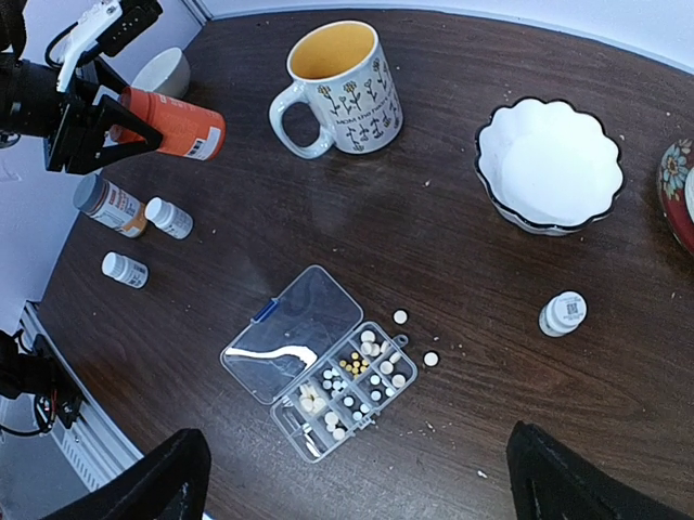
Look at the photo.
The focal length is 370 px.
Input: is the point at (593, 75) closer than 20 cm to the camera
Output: no
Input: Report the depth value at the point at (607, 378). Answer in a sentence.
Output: The camera's distance to the point at (607, 378) comes out to 25 cm.
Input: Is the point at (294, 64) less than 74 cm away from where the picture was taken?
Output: yes
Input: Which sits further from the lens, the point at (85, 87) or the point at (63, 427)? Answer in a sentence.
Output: Of the point at (63, 427) and the point at (85, 87), the more remote from the camera is the point at (63, 427).
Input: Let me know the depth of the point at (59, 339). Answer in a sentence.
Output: The camera is separated from the point at (59, 339) by 46 cm.
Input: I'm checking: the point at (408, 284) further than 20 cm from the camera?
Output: yes
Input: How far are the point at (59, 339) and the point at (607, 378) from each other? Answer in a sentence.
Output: The distance separating the point at (59, 339) and the point at (607, 378) is roughly 73 cm.
